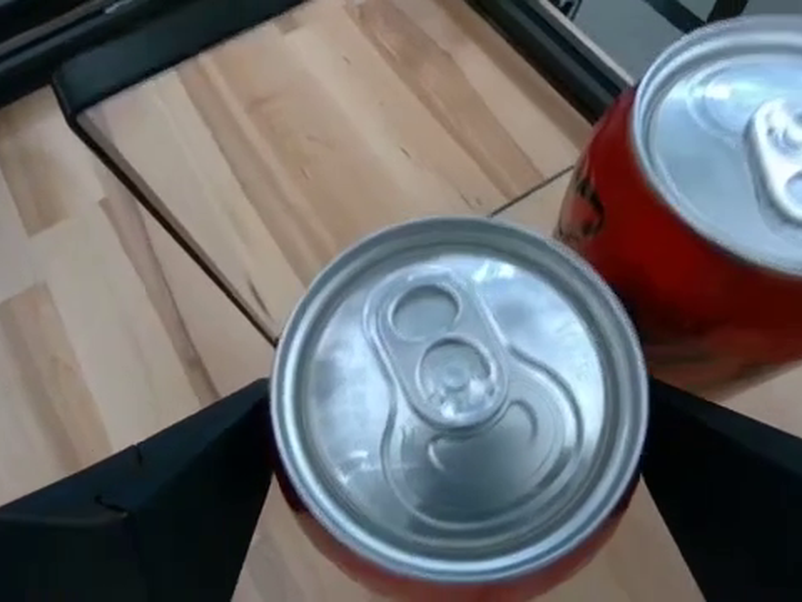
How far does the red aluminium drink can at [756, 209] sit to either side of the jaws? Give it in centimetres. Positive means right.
+4.6
